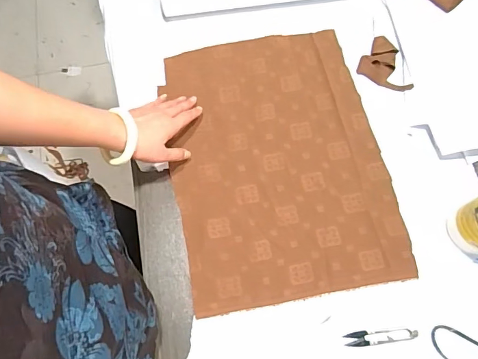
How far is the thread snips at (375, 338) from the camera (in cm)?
57.6
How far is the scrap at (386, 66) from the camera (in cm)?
72.9
